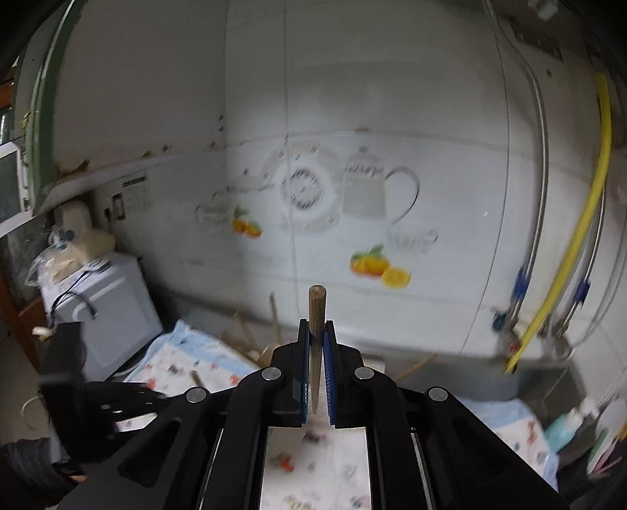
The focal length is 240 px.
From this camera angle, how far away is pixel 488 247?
0.29 meters

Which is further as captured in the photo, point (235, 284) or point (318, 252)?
point (235, 284)

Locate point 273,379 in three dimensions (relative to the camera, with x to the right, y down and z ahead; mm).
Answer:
(-13, 38, 75)

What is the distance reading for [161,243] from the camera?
554mm

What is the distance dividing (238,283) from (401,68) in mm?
494

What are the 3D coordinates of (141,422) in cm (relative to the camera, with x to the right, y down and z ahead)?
(-36.8, 33.3, 33.6)

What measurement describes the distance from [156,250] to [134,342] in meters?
0.27

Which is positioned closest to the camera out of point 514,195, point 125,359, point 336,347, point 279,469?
point 336,347

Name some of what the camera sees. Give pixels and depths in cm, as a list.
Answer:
- white appliance (114, 309): 44.6 cm

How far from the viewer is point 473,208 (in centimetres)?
27.7

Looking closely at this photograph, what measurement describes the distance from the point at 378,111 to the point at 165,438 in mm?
369

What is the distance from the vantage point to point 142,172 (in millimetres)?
476

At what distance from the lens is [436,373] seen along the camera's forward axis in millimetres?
389

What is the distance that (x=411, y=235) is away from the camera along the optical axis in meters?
0.33

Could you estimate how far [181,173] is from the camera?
43.3 centimetres

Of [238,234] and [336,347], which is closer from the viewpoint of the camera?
[336,347]

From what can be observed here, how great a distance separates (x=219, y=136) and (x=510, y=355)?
679mm

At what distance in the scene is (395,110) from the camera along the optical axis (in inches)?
10.30
